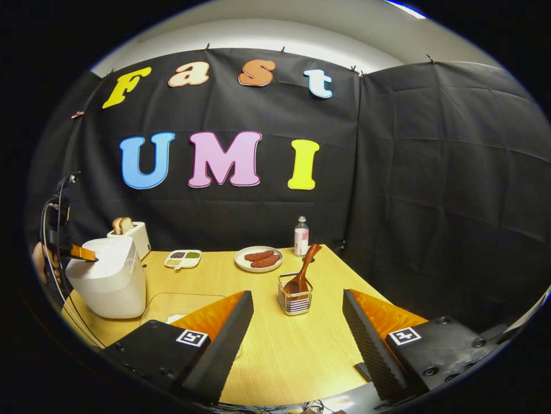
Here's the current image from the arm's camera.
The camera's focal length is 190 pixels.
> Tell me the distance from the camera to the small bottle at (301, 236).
29.9 inches
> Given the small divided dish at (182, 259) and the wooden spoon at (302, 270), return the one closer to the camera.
the wooden spoon
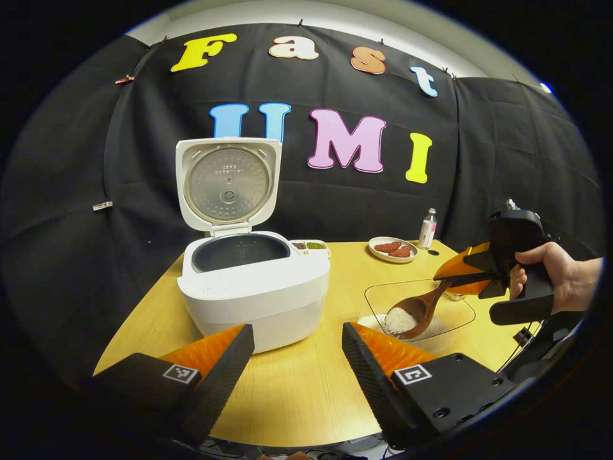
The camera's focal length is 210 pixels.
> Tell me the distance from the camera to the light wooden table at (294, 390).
8.6 inches
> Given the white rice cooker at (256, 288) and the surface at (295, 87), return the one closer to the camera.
the white rice cooker at (256, 288)
